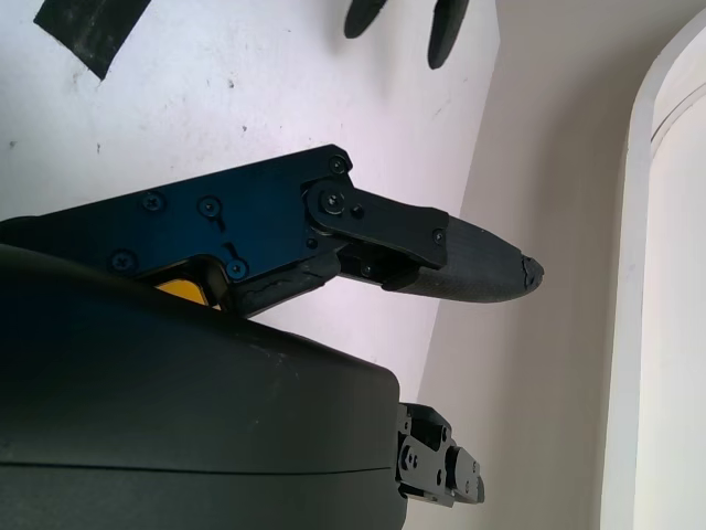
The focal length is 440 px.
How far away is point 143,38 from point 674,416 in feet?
3.075

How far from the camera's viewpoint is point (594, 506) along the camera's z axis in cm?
63.7

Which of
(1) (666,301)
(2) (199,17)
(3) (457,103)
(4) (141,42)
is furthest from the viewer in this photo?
(1) (666,301)

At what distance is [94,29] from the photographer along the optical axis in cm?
17.8

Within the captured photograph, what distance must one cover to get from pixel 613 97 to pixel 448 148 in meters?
0.566

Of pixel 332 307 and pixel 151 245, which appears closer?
pixel 151 245

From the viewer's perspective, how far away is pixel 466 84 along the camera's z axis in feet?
2.380

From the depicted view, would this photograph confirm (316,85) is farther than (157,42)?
Yes

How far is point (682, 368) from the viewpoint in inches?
30.91

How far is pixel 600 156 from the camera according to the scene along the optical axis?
95.5 cm

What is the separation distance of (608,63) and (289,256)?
3.805 ft

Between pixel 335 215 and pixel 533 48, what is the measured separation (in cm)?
106.1

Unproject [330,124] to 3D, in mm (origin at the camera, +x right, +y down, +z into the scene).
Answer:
(-26, -115, 353)

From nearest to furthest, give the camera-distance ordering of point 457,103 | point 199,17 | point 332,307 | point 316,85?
point 199,17
point 316,85
point 332,307
point 457,103

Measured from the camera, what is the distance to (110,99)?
187 mm

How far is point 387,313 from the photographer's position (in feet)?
1.687

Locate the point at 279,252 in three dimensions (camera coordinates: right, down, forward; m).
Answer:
(-0.016, -0.003, 0.085)

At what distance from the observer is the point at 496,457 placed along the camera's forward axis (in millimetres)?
785

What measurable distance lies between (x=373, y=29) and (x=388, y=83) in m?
0.058

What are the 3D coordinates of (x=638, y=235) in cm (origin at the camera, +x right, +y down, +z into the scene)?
(46.0, -5.1, 71.7)

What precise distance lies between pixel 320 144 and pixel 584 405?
72.5cm

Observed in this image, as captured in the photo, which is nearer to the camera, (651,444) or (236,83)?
(236,83)

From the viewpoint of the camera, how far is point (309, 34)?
31.5 centimetres
